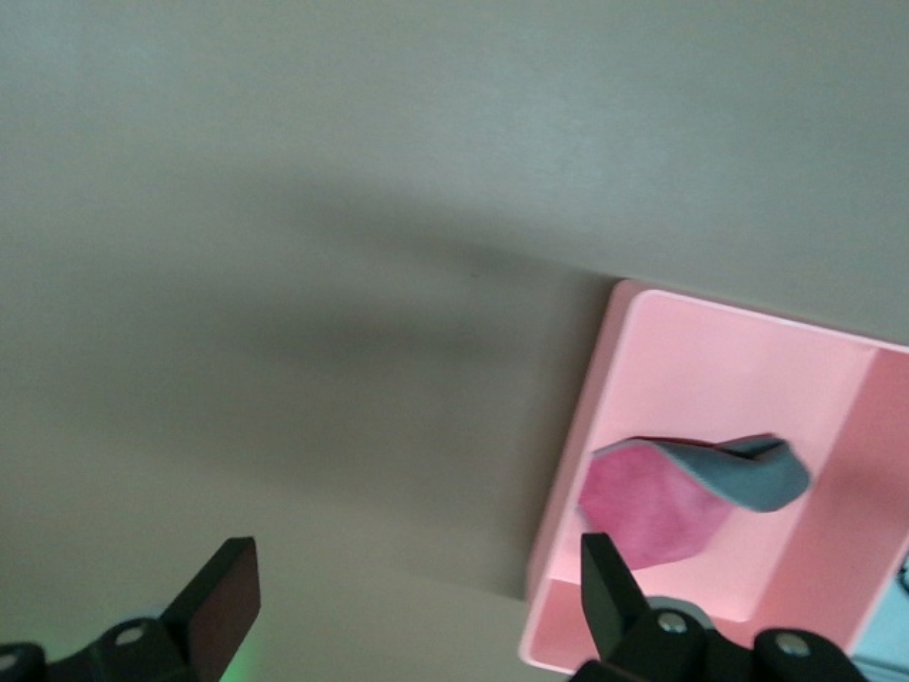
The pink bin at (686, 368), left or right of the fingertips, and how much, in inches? 8.2 to the right
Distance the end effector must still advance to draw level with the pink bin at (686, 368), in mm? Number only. 304
